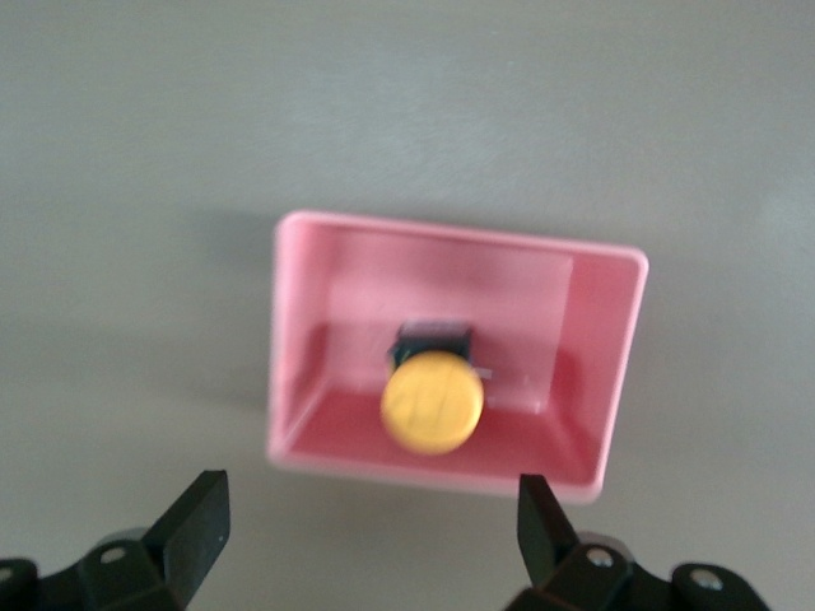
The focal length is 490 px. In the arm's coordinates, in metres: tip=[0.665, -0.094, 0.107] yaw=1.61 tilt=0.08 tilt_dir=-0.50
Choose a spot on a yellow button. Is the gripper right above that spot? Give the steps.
Yellow button: at (434, 393)
Spot straight below the gripper: (387, 433)
Offset right in the picture ≈ 0.020 m
Offset up in the picture ≈ 0.018 m
Picture right, in the arm's axes = (cos(yaw), sin(yaw)) = (cos(1.61), sin(1.61)) = (-0.039, 0.999)
Picture up, in the arm's axes = (-sin(yaw), cos(yaw)) = (-0.999, -0.039)
Move = offset right × picture right + offset up × picture up = 0.020 × (-0.039, 0.999) + 0.018 × (-0.999, -0.039) = (-0.019, 0.019) m
New position = tip + move = (0.665, -0.094) + (-0.019, 0.019) = (0.646, -0.075) m
Length of the move = √((-0.019)² + 0.019²) = 0.027 m
Lined up (within 0.02 m)? 0.027 ≥ 0.02, so no
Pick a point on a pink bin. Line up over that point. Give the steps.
Pink bin: at (550, 306)
Spot straight below the gripper: (387, 433)
Offset right in the picture ≈ 0.083 m
Offset up in the picture ≈ 0.041 m
Picture right, in the arm's axes = (cos(yaw), sin(yaw)) = (cos(1.61), sin(1.61)) = (-0.039, 0.999)
Picture up, in the arm's axes = (-sin(yaw), cos(yaw)) = (-0.999, -0.039)
Move = offset right × picture right + offset up × picture up = 0.083 × (-0.039, 0.999) + 0.041 × (-0.999, -0.039) = (-0.044, 0.081) m
New position = tip + move = (0.665, -0.094) + (-0.044, 0.081) = (0.621, -0.013) m
Length of the move = √((-0.044)² + 0.081²) = 0.092 m
Lined up to begin with (within 0.02 m)? 0.092 ≥ 0.02, so no
